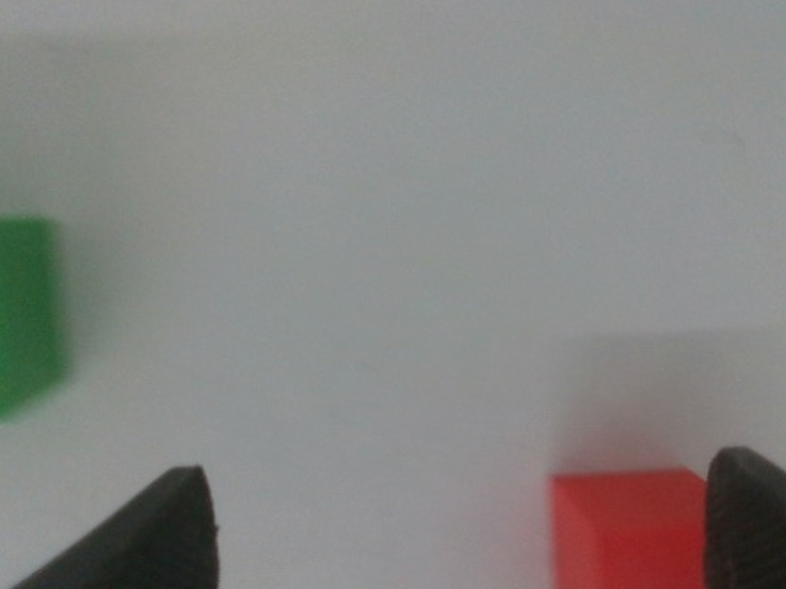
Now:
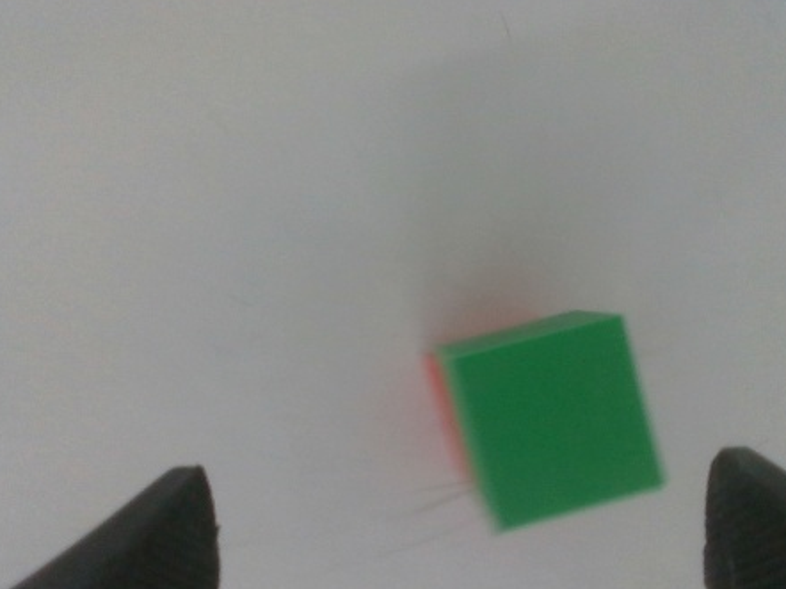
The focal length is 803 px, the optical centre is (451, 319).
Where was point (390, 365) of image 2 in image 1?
[508, 477]
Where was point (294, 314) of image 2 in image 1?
[422, 395]
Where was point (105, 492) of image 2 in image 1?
hidden
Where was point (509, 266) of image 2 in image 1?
[666, 402]
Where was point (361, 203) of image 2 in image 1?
[529, 293]
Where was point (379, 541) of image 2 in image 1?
out of view
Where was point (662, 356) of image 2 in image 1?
out of view
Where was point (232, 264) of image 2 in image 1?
[370, 323]
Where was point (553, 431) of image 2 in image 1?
out of view
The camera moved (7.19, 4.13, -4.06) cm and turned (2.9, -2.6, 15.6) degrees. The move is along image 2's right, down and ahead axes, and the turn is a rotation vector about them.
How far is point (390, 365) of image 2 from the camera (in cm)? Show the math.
Same point in image 1: (508, 477)
Lens distortion: small
Without the rotation = (508, 477) rotated by (-2.9, 2.6, -15.6) degrees = (592, 494)
Parallax in x = 592 − 390 = 202 px
Pixels from centre = 592 − 451 = 141 px
Depth = (focal length × move right − pixels from centre × move ahead) / parallax = (803 × 7.19 − 141 × (-4.06)) / 202 = (5773.57 − (-572.46)) / 202 = 6346.03 / 202 = 31.4 cm
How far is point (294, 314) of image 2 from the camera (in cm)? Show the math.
Same point in image 1: (422, 395)
Lens distortion: small
Without the rotation = (422, 395) rotated by (-2.9, 2.6, -15.6) degrees = (485, 436)
Parallax in x = 485 − 294 = 191 px
Pixels from centre = 485 − 451 = 34 px
Depth = (focal length × move right − pixels from centre × move ahead) / parallax = (803 × 7.19 − 34 × (-4.06)) / 191 = (5773.57 − (-138.04)) / 191 = 5911.61 / 191 = 31.0 cm
